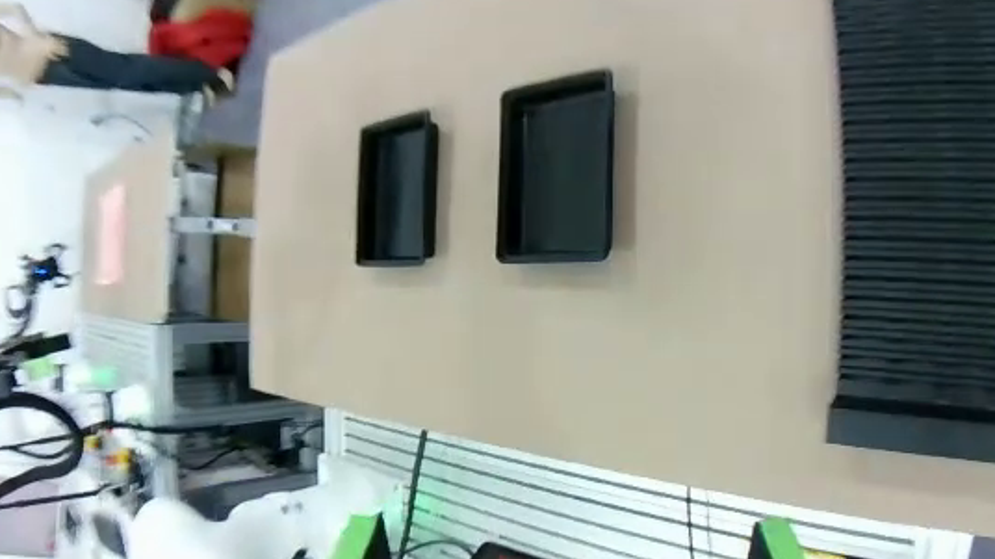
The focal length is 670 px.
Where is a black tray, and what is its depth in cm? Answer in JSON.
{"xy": [400, 147], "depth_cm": 82.7}
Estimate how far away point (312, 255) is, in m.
0.956
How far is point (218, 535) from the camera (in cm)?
84.8
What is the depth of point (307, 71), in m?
0.965
